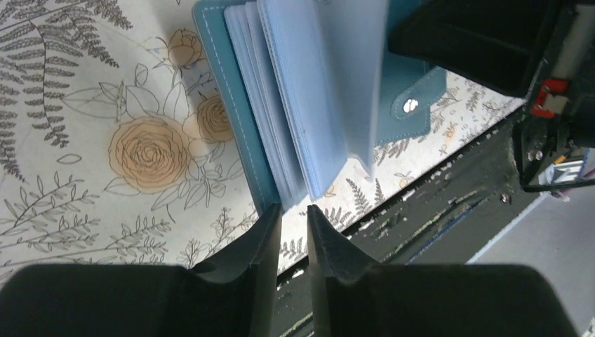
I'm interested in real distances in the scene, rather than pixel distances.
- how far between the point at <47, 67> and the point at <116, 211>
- approx. 7 centimetres
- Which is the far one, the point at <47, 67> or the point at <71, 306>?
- the point at <47, 67>
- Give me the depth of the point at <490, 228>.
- approx. 32 centimetres
